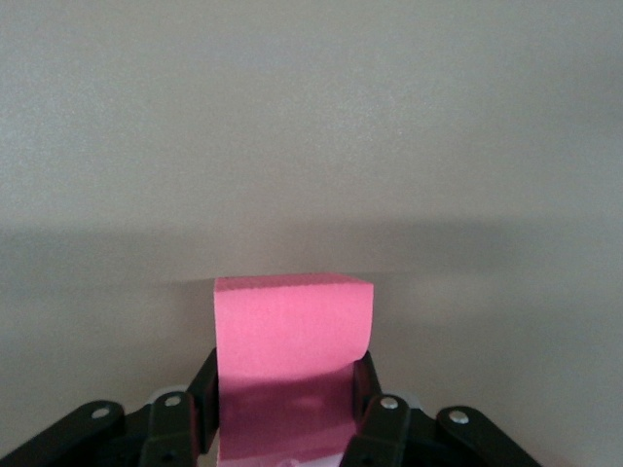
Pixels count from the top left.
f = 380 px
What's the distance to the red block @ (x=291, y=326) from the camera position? 0.135 meters from the camera.
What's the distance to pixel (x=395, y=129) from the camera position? 0.193 meters from the camera.
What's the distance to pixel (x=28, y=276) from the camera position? 0.173 meters from the camera.
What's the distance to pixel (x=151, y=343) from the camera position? 0.187 meters from the camera.
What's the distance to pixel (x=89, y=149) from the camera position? 0.170 meters from the camera.
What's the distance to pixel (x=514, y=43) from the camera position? 0.198 meters from the camera.
